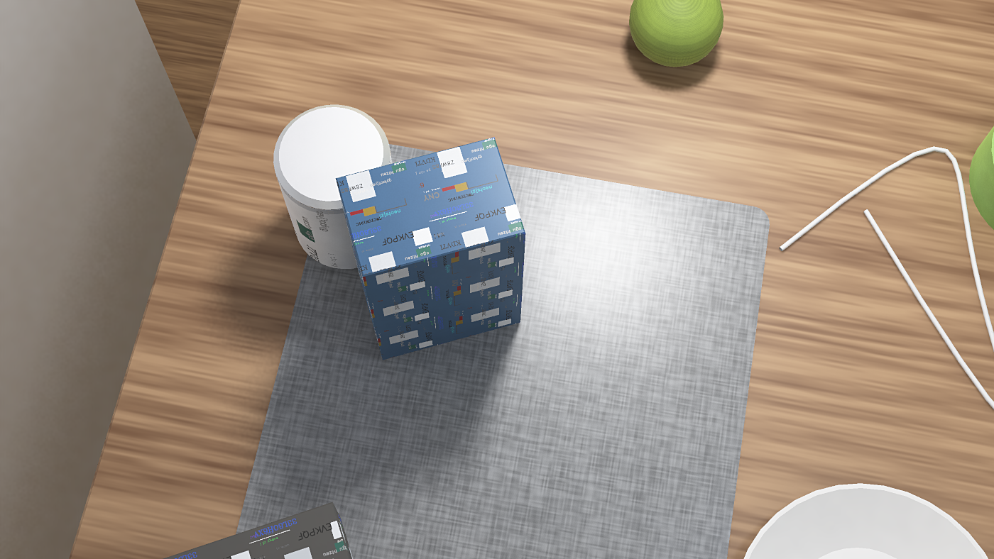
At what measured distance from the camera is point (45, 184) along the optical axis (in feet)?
4.310

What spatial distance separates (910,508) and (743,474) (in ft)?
0.353

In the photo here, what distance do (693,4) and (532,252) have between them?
207 mm

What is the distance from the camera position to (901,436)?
0.926m

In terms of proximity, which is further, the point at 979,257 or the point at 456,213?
the point at 979,257

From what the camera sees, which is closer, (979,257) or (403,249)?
(403,249)

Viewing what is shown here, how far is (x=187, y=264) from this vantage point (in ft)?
3.178

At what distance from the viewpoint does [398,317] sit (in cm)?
87.3

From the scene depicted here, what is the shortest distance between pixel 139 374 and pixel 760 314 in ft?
1.398

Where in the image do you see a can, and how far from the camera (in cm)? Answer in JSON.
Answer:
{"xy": [314, 172], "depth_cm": 87.1}

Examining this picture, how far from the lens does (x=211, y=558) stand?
33.29 inches

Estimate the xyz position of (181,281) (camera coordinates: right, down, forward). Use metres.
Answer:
(-0.219, 0.001, 0.964)

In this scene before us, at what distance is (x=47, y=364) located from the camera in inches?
55.25

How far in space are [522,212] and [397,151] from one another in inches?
4.02

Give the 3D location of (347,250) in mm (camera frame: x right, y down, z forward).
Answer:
(-100, -19, 930)

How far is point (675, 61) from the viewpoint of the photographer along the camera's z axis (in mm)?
994

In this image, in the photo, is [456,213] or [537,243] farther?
[537,243]

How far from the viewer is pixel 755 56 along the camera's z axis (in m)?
1.030
